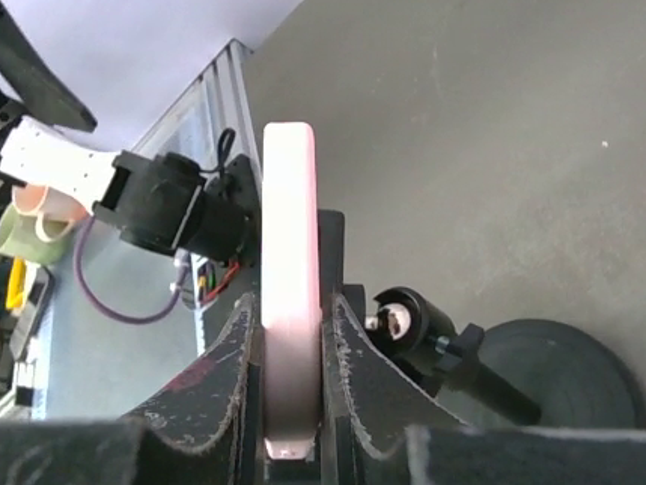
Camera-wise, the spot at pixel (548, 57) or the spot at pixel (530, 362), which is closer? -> the spot at pixel (530, 362)
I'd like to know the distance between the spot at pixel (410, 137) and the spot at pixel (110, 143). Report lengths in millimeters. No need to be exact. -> 555 mm
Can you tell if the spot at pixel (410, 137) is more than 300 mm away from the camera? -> yep
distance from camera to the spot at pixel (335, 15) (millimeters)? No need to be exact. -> 632 mm
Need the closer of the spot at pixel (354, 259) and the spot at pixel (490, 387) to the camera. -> the spot at pixel (490, 387)
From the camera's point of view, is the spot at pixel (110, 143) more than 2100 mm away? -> nope
